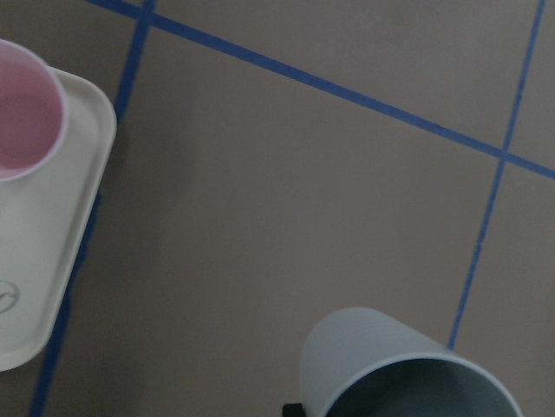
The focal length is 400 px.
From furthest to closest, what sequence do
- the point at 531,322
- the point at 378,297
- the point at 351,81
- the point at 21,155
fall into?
the point at 531,322 → the point at 378,297 → the point at 351,81 → the point at 21,155

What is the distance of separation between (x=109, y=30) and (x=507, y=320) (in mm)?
519

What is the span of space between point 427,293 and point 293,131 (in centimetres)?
23.0

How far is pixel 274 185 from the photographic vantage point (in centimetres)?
36.6

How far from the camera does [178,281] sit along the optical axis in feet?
1.126

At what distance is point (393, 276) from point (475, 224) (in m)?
0.120

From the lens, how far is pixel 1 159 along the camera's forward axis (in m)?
0.285

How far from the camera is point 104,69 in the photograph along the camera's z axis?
1.012ft

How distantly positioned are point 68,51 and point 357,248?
0.300m

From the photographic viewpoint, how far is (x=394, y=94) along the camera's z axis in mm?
400

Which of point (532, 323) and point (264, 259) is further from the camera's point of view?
point (532, 323)

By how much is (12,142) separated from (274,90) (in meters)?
0.207

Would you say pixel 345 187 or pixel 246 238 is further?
pixel 345 187

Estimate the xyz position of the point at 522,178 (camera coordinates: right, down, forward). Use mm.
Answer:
(287, -38, 472)

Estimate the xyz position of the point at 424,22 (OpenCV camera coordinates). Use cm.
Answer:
(14.7, -18.9, 40.4)

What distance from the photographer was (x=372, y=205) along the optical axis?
1.324 ft

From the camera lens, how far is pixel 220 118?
343 millimetres

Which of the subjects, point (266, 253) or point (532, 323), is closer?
point (266, 253)

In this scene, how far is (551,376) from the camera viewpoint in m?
0.525

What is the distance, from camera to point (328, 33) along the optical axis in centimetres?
36.9

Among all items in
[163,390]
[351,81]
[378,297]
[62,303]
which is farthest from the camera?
[378,297]

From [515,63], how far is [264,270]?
0.365 metres

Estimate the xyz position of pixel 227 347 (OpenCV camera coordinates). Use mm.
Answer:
(-46, 124, 365)
